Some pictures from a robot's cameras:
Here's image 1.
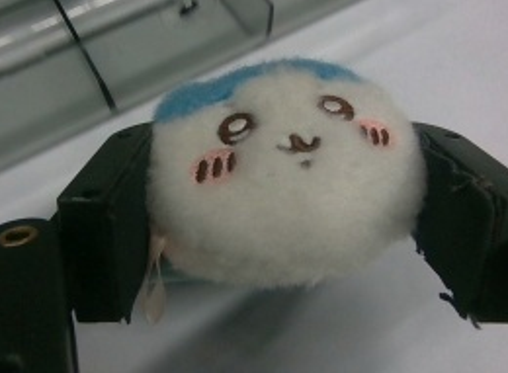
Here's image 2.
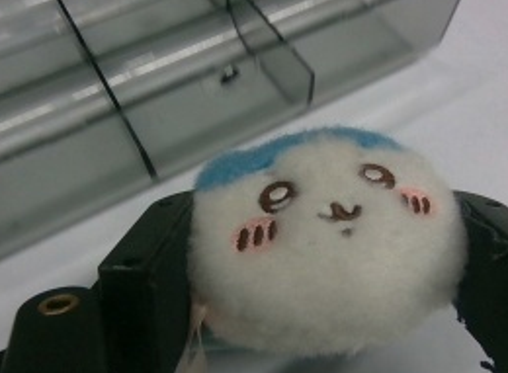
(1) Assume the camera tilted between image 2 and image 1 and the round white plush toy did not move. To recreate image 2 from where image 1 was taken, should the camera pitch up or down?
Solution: up
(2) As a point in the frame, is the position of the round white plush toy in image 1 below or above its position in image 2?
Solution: above
